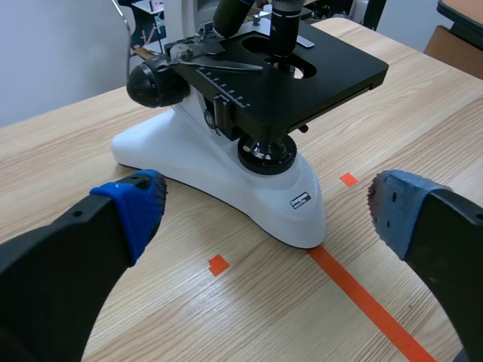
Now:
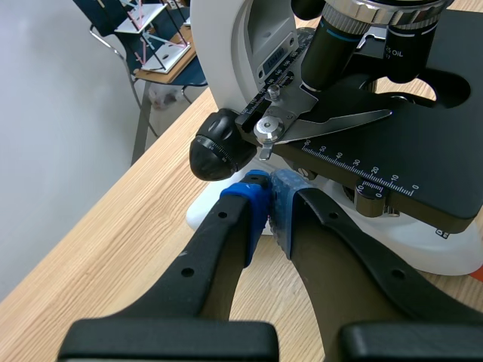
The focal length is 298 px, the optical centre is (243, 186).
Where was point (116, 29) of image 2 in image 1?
[134, 3]
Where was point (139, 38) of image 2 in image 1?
[151, 20]
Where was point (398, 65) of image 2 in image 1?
[274, 38]
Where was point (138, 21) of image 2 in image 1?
[155, 5]
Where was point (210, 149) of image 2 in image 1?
[147, 75]
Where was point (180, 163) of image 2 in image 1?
[132, 110]
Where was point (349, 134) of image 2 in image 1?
[229, 71]
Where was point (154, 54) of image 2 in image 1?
[159, 40]
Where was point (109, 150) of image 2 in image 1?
hidden
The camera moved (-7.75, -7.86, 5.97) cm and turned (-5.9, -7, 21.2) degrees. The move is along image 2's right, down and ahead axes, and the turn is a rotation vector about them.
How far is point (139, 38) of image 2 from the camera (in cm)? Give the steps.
In image 1: (151, 20)
Lens distortion: small
Without the rotation = (151, 20) rotated by (5.9, 7, -21.2) degrees = (125, 26)
Disparity in x = 125 - 139 = -14 px
Pixels from centre = 125 - 243 = -118 px
Depth = (focal length · move right - pixels from centre · move ahead) / disparity = (298 · (-7.75) - (-118) · 5.97) / (-14) = (-2309.5 - (-704.46)) / (-14) = -1605.04 / (-14) = 114.6 cm
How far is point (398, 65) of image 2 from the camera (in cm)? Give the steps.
In image 1: (274, 38)
Lens distortion: small
Without the rotation = (274, 38) rotated by (5.9, 7, -21.2) degrees = (248, -12)
Disparity in x = 248 - 398 = -150 px
Pixels from centre = 248 - 243 = 5 px
Depth = (focal length · move right - pixels from centre · move ahead) / disparity = (298 · (-7.75) - 5 · 5.97) / (-150) = (-2309.5 - 29.85) / (-150) = -2339.35 / (-150) = 15.6 cm
